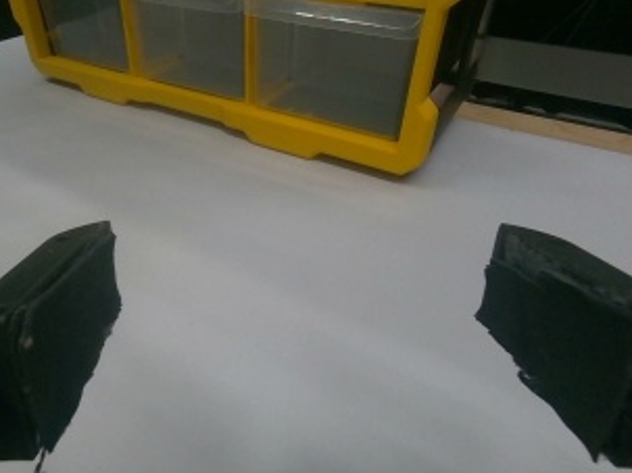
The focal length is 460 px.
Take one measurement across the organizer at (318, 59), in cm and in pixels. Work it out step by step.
True size ~ 38.5 cm
Opposite edges: (44, 72), (470, 72)
Size in the image = 470 - 44 = 426 px
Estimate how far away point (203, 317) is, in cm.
20.9
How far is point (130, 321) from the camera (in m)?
0.21
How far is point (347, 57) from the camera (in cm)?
28.5
